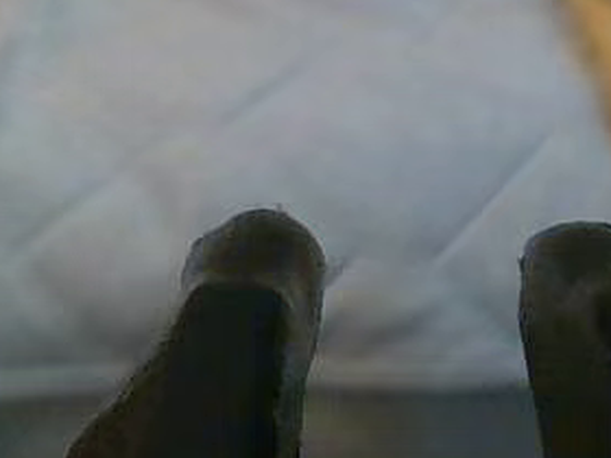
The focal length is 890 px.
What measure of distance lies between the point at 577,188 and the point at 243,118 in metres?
0.16

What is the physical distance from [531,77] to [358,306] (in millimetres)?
145

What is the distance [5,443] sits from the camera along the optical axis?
0.42m

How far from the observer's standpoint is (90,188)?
1.359 ft

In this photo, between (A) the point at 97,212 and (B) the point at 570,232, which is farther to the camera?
(A) the point at 97,212

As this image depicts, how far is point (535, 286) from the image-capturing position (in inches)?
3.84

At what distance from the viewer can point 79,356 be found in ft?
1.30

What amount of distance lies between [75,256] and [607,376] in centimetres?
35.3

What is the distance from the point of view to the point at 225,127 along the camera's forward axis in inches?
16.78

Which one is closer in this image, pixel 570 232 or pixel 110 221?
pixel 570 232

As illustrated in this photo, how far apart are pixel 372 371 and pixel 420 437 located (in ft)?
0.17

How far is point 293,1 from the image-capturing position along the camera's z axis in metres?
0.50

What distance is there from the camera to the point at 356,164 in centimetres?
40.9

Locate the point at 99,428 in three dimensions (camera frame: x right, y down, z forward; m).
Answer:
(-0.016, 0.015, 0.070)

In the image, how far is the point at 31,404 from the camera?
0.41m

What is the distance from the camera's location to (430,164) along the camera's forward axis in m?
0.41

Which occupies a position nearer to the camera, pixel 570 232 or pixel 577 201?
pixel 570 232

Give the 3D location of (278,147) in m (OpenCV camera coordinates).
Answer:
(-0.013, -0.038, 0.417)

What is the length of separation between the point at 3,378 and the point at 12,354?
0.01 meters

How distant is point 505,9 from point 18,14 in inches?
10.55

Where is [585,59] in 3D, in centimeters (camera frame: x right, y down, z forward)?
(14.0, -8.4, 43.8)
